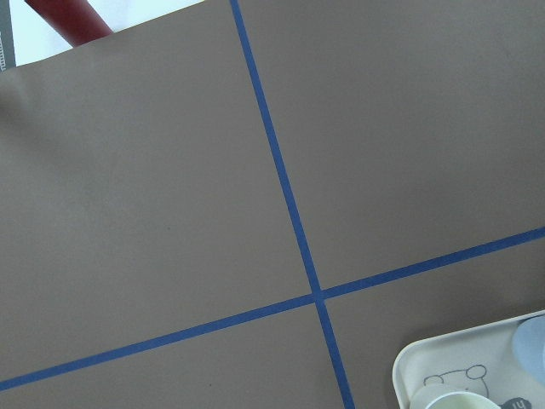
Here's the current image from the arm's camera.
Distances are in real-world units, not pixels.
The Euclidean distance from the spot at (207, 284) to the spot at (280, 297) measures 0.083 m.
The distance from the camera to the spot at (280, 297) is 0.422 m.
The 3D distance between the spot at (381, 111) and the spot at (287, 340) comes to 0.273 m.
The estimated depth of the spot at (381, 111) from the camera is 0.450 m.
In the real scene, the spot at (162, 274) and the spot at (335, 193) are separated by 0.215 m, point to point.
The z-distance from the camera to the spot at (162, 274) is 0.447 m.
